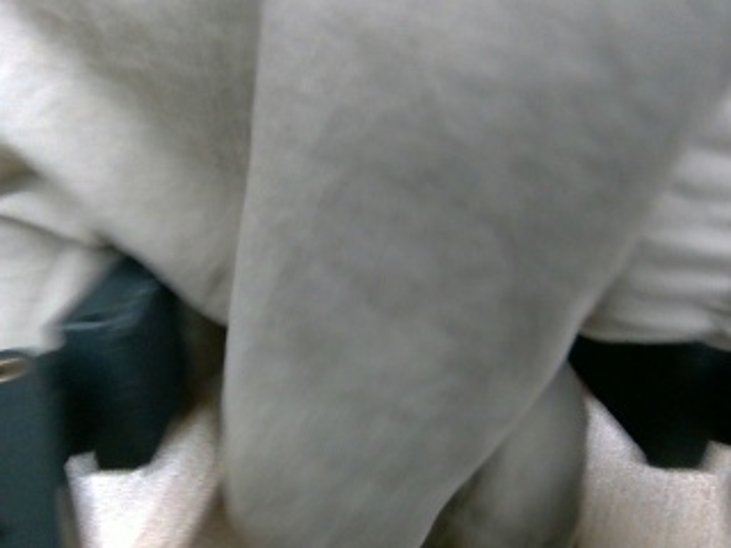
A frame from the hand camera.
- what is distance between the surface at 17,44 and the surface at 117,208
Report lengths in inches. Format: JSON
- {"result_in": 1.0}
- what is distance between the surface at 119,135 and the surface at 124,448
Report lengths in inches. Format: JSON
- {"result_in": 1.8}
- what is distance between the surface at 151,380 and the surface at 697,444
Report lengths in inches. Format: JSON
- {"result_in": 3.2}
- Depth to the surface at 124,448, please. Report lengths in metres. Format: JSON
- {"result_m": 0.070}
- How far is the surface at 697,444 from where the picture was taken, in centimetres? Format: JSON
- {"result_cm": 7.4}
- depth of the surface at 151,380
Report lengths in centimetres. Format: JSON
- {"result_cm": 7.3}
